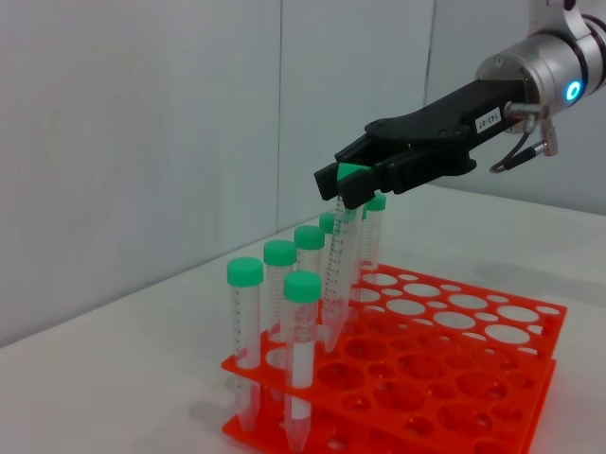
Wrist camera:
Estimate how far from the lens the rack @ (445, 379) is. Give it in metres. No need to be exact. 0.35 metres
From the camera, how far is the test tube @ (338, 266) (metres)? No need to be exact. 0.38 metres
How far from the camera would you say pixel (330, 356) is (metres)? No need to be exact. 0.37 metres
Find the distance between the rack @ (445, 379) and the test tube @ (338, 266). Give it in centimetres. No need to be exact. 10 centimetres
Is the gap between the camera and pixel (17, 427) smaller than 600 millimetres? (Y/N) Y
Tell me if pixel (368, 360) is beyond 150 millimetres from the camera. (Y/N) Y
